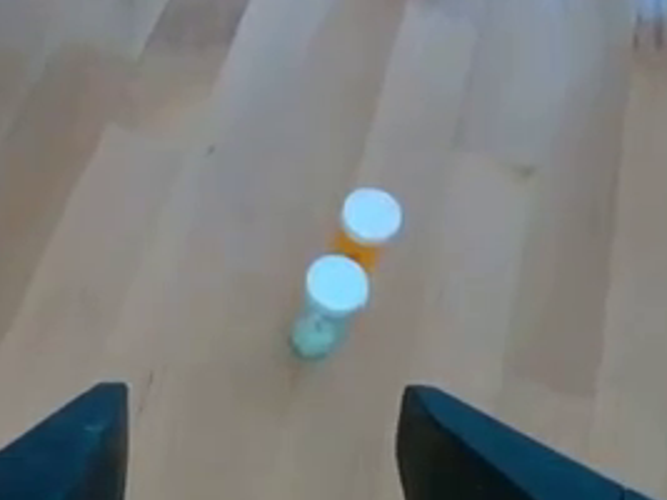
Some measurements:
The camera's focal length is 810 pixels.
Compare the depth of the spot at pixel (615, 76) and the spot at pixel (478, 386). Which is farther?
the spot at pixel (615, 76)
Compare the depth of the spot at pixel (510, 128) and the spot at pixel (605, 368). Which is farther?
the spot at pixel (510, 128)
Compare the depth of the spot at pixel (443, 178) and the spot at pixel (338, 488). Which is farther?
the spot at pixel (443, 178)
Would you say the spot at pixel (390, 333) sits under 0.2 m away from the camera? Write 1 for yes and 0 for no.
0
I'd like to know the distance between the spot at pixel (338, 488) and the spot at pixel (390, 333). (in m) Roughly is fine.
about 0.08 m
